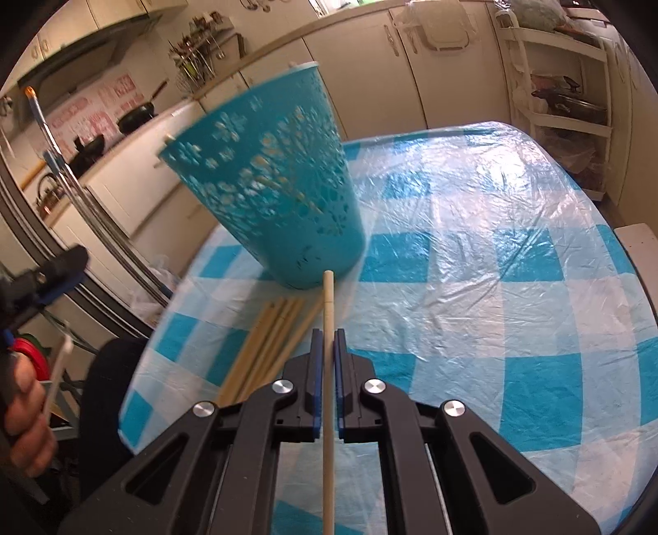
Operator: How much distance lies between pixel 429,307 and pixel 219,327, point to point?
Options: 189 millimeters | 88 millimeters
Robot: 189 millimeters
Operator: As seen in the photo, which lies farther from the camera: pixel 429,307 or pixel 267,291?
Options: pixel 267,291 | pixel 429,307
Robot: pixel 267,291
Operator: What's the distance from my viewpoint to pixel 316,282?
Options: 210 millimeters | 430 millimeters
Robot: 210 millimeters
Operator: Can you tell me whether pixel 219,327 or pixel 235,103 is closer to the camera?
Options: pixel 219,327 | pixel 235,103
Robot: pixel 235,103
